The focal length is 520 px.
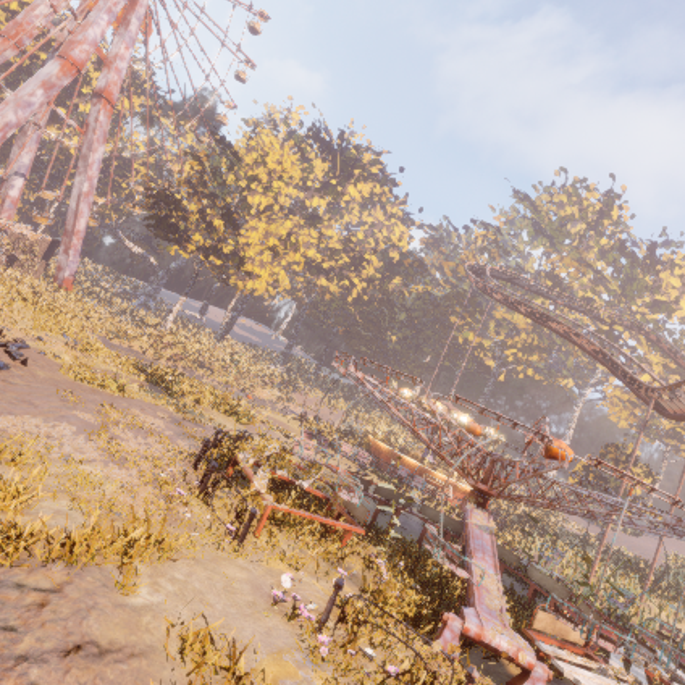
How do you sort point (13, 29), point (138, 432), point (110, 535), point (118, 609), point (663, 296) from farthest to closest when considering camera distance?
point (663, 296), point (13, 29), point (138, 432), point (110, 535), point (118, 609)

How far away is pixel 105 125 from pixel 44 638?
42014mm

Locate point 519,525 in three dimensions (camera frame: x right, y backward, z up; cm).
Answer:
(1137, -3544, -1155)

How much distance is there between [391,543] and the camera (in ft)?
48.3

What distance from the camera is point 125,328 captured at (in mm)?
36935

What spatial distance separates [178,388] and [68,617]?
16384 mm

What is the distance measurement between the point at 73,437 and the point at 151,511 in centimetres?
303

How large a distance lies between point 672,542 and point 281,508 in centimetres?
5681

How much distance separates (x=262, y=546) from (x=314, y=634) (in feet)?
7.08

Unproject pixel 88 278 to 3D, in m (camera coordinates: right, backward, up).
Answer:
(-39.41, -78.16, 10.21)

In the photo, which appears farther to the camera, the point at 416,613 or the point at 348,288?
the point at 348,288

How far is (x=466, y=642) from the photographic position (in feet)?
33.0

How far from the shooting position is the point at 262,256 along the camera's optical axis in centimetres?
4264

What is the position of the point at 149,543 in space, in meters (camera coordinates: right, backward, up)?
(-2.63, -7.32, -2.67)

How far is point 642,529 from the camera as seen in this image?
12243mm

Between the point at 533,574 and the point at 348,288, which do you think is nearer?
the point at 533,574

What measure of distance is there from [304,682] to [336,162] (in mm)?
56236

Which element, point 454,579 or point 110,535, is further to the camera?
point 454,579

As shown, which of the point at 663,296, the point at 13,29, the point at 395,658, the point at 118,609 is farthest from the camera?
the point at 663,296

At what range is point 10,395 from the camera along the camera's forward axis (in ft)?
39.9

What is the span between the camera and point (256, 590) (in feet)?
26.5

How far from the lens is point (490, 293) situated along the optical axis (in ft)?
142

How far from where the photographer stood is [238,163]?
3826cm
